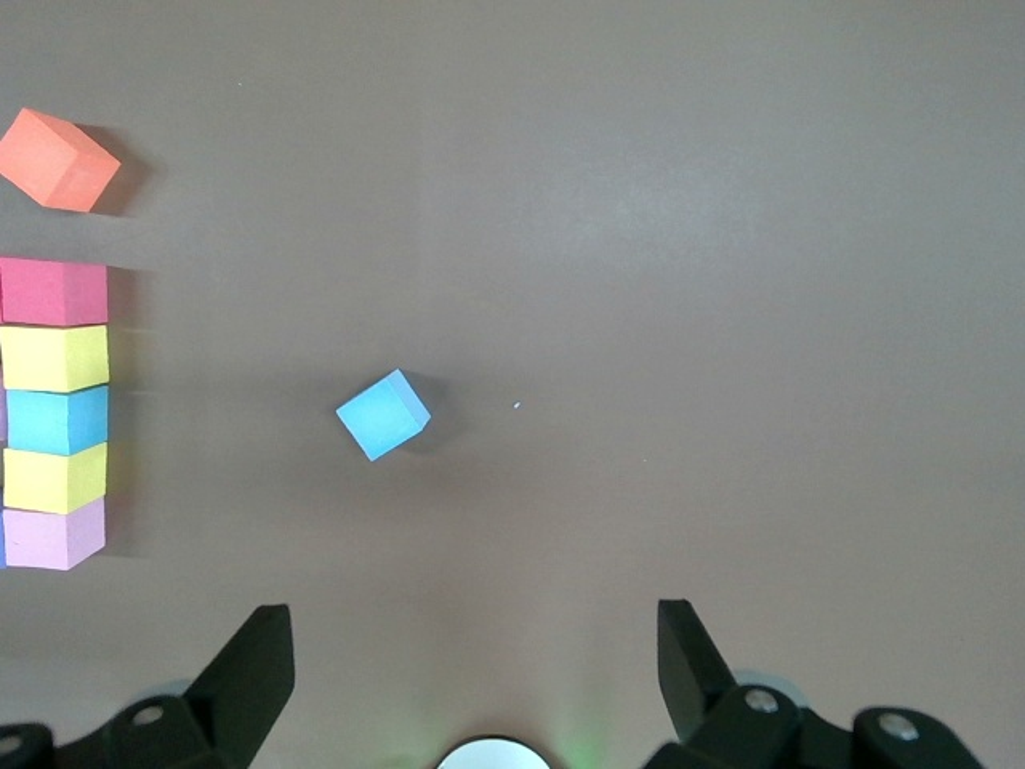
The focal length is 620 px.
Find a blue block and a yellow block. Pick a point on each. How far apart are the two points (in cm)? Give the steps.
Blue block: at (386, 415), depth ≈ 58.6 cm
Yellow block: at (44, 481), depth ≈ 60.2 cm
Difference in the image plane ≈ 34.8 cm
Depth difference = 60.2 − 58.6 = 1.6 cm
Distance = √(difference in the image plane² + depth difference²) = √(34.8² + 1.6²) = 34.8 cm
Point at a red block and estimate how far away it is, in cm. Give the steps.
Location: (44, 292)
Opposite edges: (54, 261), (54, 326)
Span in pixels = 326 − 261 = 65 px
Real span ≈ 6.0 cm
Depth = focal length × real span / span in pixels = 620 × 6.0 / 65 = 57.2 cm
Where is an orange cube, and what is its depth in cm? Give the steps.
Location: (52, 161)
Opposite edges: (30, 195), (77, 129)
Span in pixels = √((77 − 30)² + (195 − 129)²) = 81 px
Real span ≈ 7.7 cm
Depth = focal length × real span / span in pixels = 620 × 7.7 / 81 = 58.9 cm
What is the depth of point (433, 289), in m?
0.623
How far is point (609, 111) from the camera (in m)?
0.591
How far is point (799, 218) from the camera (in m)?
0.604
